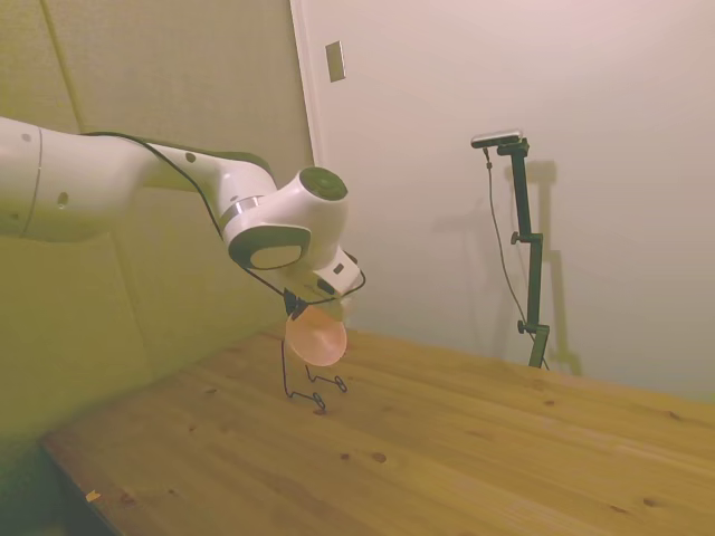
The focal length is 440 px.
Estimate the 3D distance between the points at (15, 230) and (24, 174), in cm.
5.8
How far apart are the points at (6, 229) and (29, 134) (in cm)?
8.9
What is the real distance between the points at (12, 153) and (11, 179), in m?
0.02
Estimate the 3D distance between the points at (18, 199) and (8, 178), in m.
0.02
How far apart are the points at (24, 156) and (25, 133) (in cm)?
2.7
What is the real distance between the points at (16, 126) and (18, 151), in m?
0.03
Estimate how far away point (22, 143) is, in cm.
38.5
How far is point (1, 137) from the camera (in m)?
0.38
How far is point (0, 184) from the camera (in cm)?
37.2
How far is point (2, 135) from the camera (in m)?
0.38
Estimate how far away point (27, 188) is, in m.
0.38
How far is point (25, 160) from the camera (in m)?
0.38
